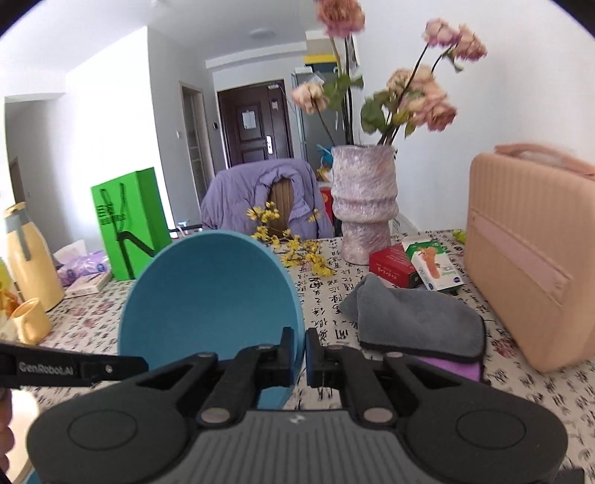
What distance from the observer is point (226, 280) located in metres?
0.192

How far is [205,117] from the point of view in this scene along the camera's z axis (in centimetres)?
364.1

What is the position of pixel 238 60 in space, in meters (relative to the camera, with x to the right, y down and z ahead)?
(-0.974, -3.408, 3.498)

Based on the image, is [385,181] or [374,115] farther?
[385,181]

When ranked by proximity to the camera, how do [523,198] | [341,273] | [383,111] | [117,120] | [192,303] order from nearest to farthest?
[192,303] → [523,198] → [383,111] → [341,273] → [117,120]

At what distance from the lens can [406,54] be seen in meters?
0.835

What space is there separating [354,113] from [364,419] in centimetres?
275.0

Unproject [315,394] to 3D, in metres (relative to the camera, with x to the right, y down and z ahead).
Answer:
(0.019, 0.142, 0.290)

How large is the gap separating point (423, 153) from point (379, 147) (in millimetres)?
673

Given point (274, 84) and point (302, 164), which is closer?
point (302, 164)

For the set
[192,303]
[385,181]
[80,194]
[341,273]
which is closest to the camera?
[192,303]

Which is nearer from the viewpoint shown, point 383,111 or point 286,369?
point 286,369

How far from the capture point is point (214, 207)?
1216mm

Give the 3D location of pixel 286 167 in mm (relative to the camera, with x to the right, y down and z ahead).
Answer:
(-52, -439, 1143)

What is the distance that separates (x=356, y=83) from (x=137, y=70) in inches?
119.13

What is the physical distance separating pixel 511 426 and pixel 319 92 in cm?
57.7

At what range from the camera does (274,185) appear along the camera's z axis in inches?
46.44

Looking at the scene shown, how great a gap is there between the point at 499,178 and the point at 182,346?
422mm

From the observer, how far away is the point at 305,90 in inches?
18.35

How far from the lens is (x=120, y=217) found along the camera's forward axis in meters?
0.569

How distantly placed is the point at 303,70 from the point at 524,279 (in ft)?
10.119

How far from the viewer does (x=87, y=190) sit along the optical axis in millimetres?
2548

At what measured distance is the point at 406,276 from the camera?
0.443 meters
